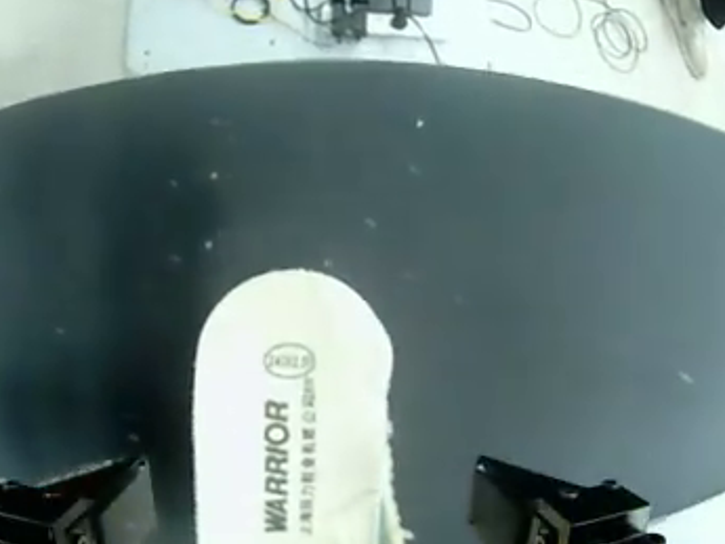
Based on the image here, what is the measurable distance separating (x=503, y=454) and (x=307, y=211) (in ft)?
0.722

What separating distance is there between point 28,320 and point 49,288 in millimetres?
34

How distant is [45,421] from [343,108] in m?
0.314

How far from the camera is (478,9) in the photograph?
869mm

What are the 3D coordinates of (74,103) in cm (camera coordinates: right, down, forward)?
(-18.2, -11.6, 23.1)

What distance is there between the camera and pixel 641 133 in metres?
0.264

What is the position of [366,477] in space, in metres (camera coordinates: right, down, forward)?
(0.003, 0.072, 0.144)

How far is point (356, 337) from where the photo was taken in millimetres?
145

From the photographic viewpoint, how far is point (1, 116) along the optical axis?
0.737 feet

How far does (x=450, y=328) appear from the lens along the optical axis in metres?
0.275

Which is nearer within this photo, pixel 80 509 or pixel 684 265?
pixel 80 509

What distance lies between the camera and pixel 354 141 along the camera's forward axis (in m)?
0.251

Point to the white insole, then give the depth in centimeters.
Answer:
[286,429], 14.1 centimeters

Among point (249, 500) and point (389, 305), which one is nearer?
point (249, 500)

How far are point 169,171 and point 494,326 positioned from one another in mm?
225

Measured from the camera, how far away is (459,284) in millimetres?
271

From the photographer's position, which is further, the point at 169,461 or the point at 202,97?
the point at 169,461

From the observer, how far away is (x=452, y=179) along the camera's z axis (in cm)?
25.9
